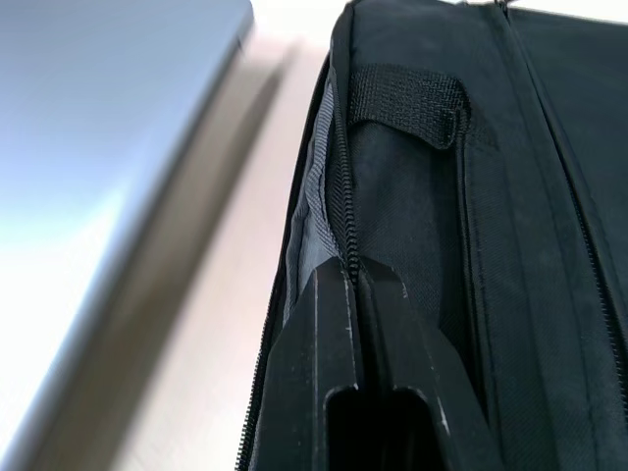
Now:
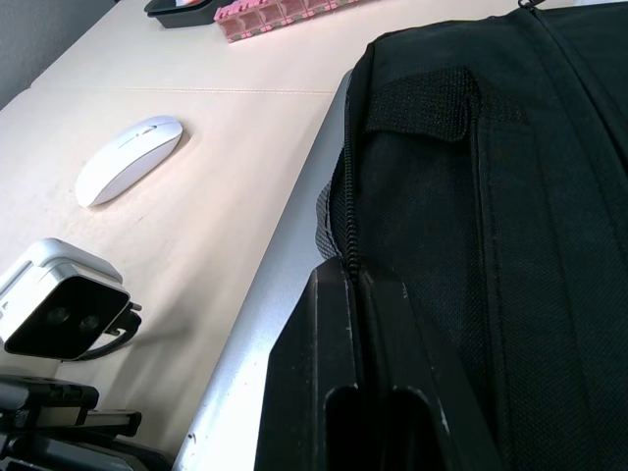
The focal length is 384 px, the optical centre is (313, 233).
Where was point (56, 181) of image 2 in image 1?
out of view
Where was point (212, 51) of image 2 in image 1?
out of view
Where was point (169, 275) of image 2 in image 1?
out of view
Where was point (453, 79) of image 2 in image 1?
moved
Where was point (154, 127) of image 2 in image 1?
out of view
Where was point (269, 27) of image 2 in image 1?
out of view
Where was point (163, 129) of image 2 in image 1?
out of view
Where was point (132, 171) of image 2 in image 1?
out of view
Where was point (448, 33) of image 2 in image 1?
moved
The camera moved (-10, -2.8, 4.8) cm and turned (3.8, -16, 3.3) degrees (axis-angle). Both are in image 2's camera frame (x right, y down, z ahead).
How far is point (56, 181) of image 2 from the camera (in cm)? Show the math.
Match in image 1: out of view, so can't triangulate
Depth: about 37.3 cm
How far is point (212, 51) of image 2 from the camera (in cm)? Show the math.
Match in image 1: out of view, so can't triangulate
Depth: about 42.3 cm
